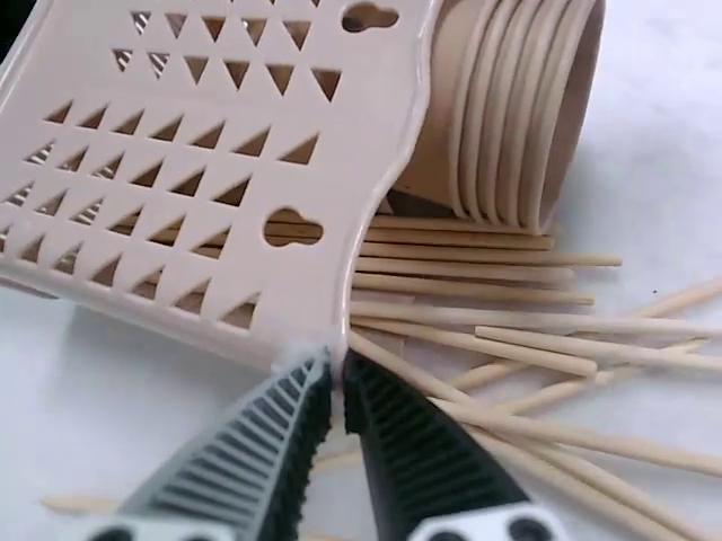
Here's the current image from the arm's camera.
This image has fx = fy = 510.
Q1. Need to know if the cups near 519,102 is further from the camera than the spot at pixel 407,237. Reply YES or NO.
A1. NO.

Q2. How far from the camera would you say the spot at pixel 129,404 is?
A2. 0.191 meters.

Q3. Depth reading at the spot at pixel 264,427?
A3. 0.105 meters.

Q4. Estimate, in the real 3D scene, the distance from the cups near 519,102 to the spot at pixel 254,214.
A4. 0.074 meters.

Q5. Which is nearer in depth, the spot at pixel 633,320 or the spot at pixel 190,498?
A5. The spot at pixel 190,498.

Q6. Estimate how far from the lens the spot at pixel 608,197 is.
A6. 0.166 meters.

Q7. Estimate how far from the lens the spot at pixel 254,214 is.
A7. 0.138 meters.

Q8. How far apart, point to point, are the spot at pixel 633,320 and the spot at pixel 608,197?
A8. 0.040 meters.

